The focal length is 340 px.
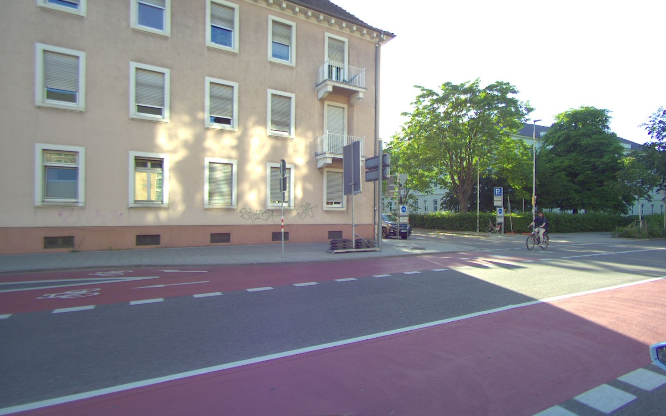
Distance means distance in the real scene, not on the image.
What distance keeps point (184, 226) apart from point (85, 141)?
15.1 ft

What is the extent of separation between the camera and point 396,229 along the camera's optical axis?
21231 millimetres

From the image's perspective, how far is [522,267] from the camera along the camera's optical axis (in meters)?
9.06

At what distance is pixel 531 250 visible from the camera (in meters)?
13.6

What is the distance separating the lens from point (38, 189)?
39.6 ft

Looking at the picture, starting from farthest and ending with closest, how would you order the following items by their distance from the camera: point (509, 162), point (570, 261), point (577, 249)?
point (509, 162), point (577, 249), point (570, 261)

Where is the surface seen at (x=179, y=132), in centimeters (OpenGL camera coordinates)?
(-655, 313, -1430)

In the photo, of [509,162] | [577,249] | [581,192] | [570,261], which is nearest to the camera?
[570,261]

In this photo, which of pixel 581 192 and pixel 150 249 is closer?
pixel 150 249

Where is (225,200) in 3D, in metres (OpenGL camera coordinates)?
(-4.99, 0.45, -15.46)

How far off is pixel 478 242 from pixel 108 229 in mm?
16657

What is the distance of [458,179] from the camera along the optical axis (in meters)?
32.8

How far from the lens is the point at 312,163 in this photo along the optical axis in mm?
17431

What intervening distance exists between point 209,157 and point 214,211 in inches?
90.1

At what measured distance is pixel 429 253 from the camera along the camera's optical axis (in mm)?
12269

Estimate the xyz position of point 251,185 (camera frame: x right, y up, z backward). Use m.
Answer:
(-3.92, 1.13, -15.87)

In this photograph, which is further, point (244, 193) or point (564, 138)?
point (564, 138)

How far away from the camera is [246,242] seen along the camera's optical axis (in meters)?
15.1

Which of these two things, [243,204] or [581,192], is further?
[581,192]

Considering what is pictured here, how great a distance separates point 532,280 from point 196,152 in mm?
13157

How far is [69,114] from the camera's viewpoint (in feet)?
40.9

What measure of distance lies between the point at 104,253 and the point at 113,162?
12.5ft

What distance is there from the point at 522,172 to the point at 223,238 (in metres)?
25.7
